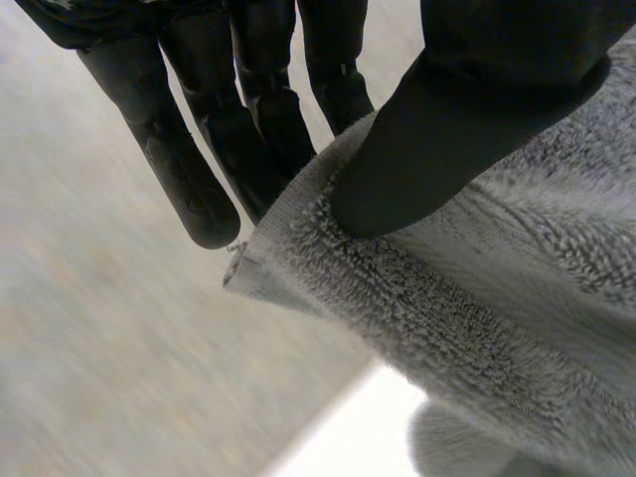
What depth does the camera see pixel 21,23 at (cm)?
approximately 60.8 cm
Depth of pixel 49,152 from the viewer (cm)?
approximately 59.3 cm
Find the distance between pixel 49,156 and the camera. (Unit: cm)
approximately 59.2 cm
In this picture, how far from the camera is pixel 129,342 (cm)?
approximately 58.4 cm
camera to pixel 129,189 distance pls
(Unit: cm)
approximately 61.6 cm
